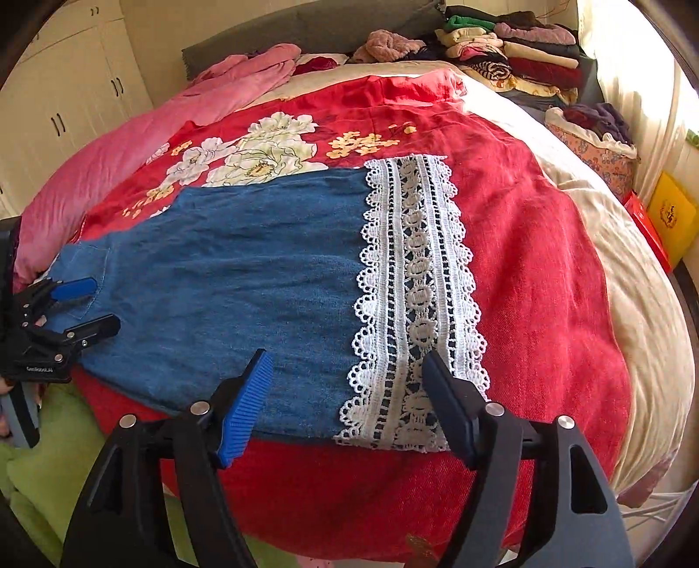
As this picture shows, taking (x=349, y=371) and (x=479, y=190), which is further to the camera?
(x=479, y=190)

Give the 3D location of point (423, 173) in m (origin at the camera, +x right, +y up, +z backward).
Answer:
(0.057, 0.086, -0.184)

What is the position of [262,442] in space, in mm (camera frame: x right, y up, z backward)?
(-46, -84, -123)

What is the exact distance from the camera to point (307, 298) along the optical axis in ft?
0.51

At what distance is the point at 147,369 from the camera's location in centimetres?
14.3

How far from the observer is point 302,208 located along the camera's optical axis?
7.82 inches

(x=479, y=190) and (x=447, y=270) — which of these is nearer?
(x=447, y=270)

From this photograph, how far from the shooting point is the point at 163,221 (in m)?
0.24

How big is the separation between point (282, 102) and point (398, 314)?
58.1 centimetres

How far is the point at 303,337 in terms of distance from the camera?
143mm

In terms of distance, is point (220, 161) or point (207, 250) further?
point (220, 161)

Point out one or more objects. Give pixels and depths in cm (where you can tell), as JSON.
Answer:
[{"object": "bed", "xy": [633, 315]}, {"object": "red floral blanket", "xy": [524, 244], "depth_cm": 15.1}, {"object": "bedspread", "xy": [537, 271], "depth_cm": 13.6}]

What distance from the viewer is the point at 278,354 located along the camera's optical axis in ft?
0.46

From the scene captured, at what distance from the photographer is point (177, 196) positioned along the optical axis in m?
0.26

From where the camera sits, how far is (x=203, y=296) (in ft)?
0.57

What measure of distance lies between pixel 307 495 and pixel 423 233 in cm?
16.3

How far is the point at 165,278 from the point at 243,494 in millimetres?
180

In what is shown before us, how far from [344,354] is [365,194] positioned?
0.13 metres
